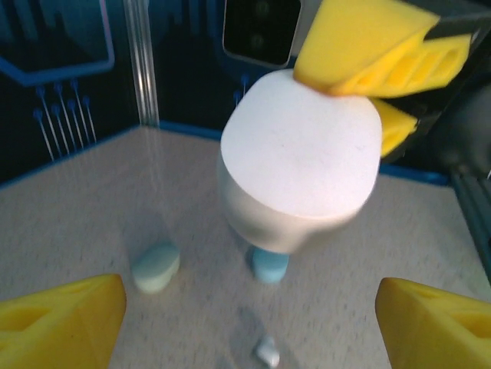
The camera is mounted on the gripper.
What's the distance from my viewpoint to the blue case at (268, 265)? 32.7 cm
Check whether the pale green case at (155, 266) measures more than 9 cm from side to side. nope
Estimate depth: the pale green case at (155, 266). 31.9 cm
